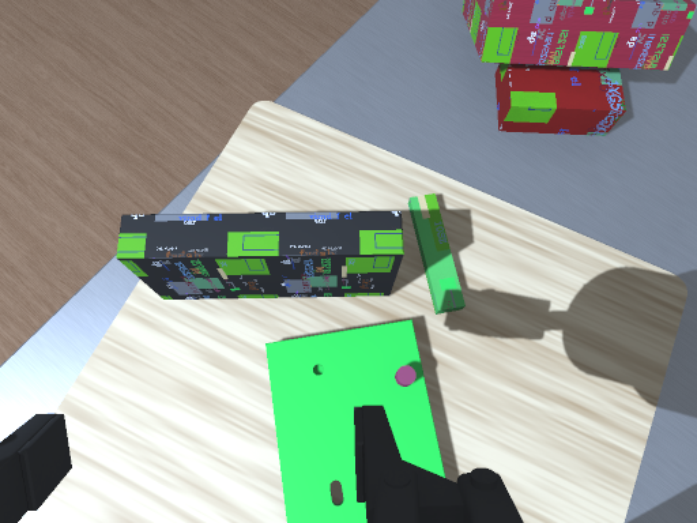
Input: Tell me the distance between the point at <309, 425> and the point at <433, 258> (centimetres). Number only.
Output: 12.7
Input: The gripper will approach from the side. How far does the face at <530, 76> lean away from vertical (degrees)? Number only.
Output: 90
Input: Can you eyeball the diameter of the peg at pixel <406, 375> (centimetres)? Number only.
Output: 1.1
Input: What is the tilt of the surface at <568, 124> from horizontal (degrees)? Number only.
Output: 90
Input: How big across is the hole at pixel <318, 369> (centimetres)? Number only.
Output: 0.7
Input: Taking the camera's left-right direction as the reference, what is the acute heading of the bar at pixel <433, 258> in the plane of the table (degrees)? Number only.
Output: 79
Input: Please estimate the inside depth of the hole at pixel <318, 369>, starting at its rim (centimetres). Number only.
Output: 0.4
